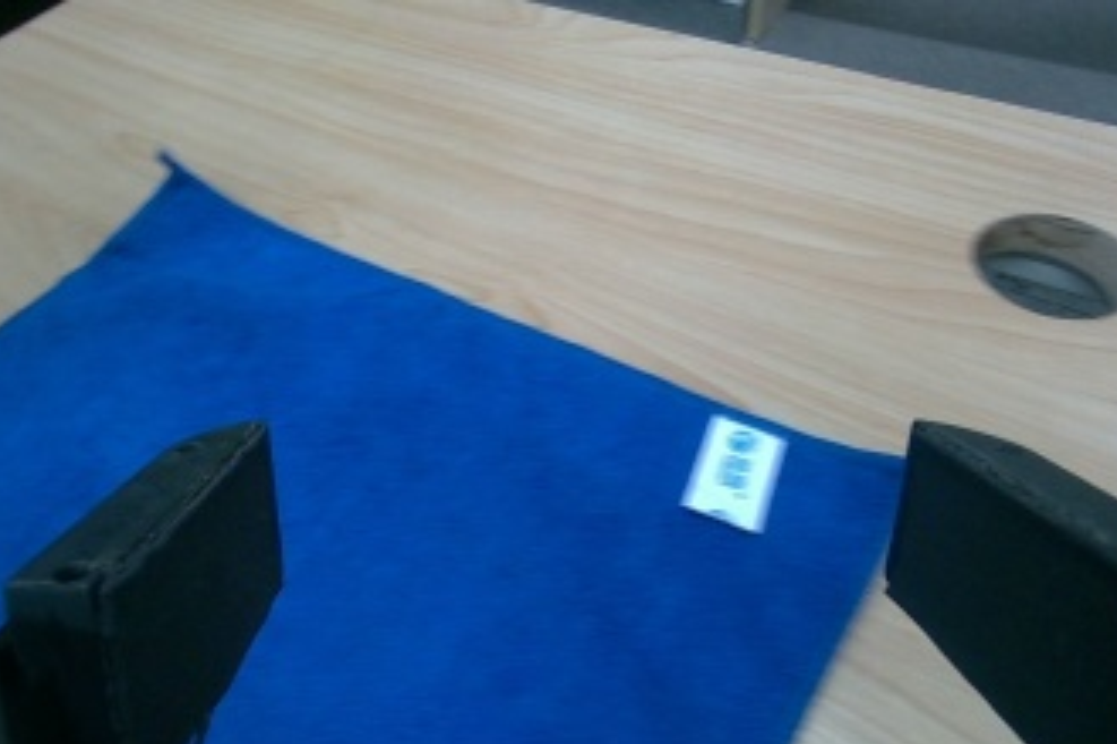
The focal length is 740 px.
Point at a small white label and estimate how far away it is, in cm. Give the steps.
Location: (735, 470)
Endpoints: (698, 461), (772, 485)
Size in pixels = √((772 − 698)² + (485 − 461)²) = 78 px
Actual size ≈ 2.1 cm
Depth = focal length × actual size / size in pixels = 740 × 2.1 / 78 = 19.9 cm
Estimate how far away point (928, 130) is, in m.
0.289
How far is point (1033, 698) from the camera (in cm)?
7.3
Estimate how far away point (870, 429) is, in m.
0.215
